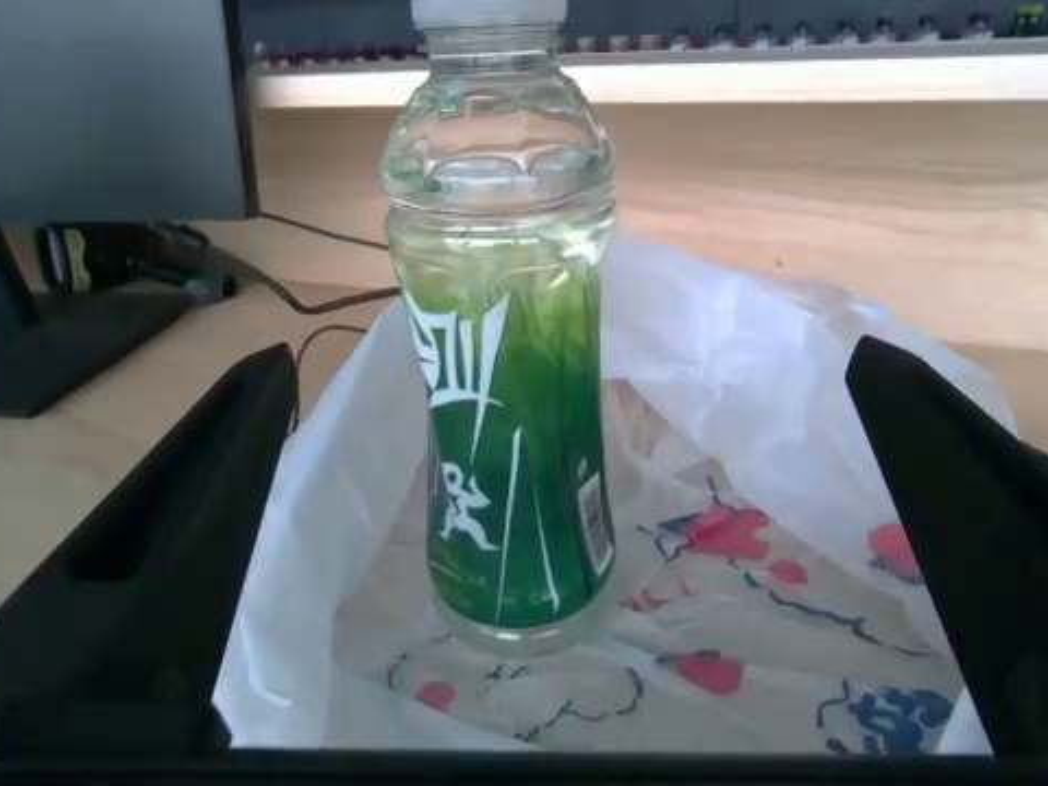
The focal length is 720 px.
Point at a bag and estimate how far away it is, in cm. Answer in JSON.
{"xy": [747, 568], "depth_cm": 29.8}
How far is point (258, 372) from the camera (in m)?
0.11
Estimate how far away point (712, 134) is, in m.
0.45
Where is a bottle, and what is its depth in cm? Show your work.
Pixel: (503, 350)
Opposite edges: (410, 323), (600, 322)
Apparent size = sqrt((600 - 410)^2 + (323 - 322)^2) = 190 px
Actual size: about 5.7 cm
Distance from the camera = focal length * actual size / apparent size = 720 * 5.7 / 190 = 21.6 cm
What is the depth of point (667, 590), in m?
0.29
